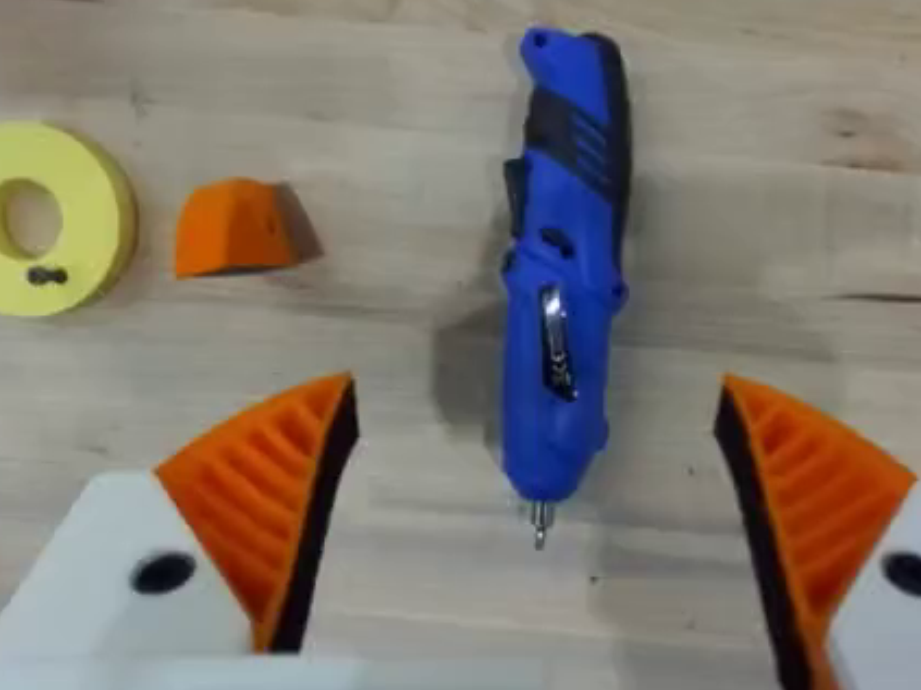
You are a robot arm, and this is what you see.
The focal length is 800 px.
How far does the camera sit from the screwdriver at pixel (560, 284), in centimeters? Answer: 33.9
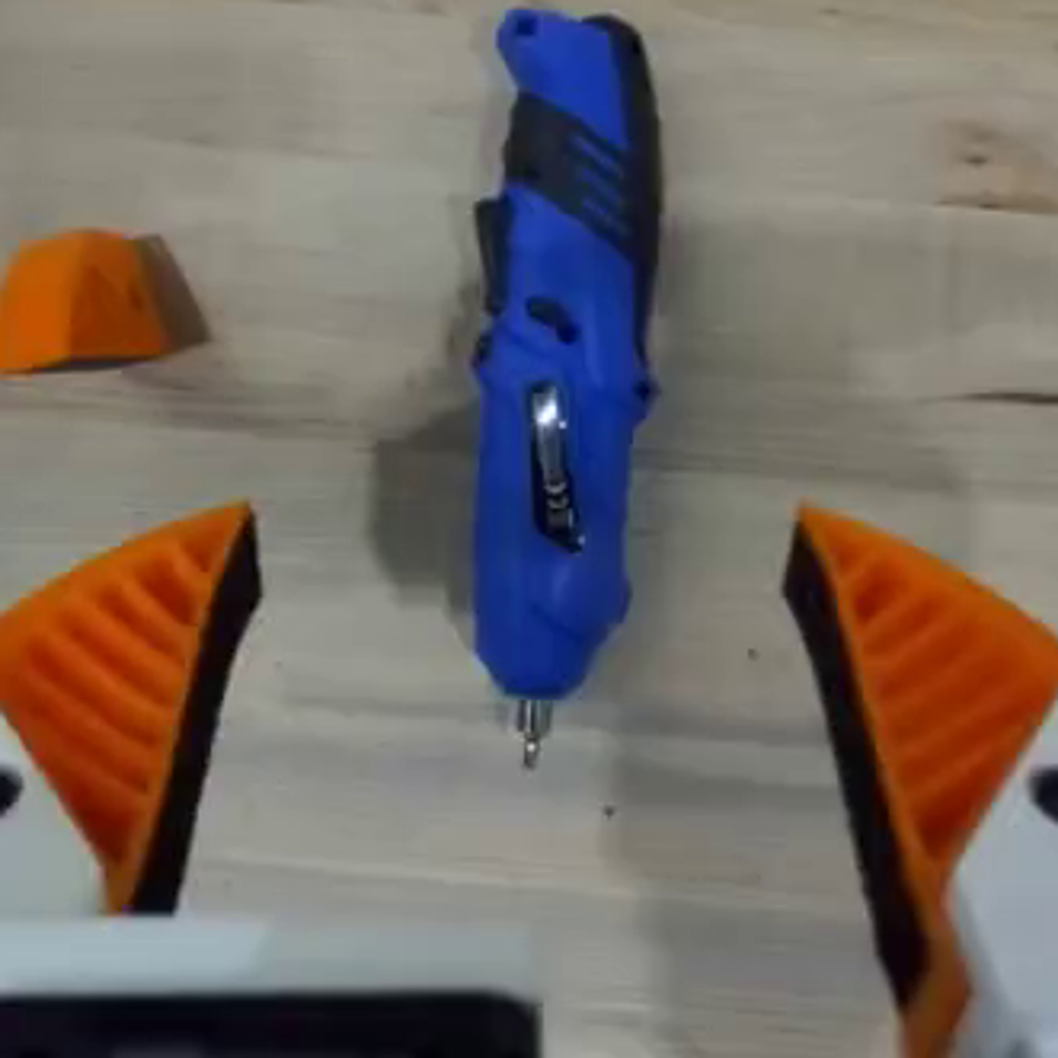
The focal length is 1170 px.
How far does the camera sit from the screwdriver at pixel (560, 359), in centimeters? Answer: 34.1
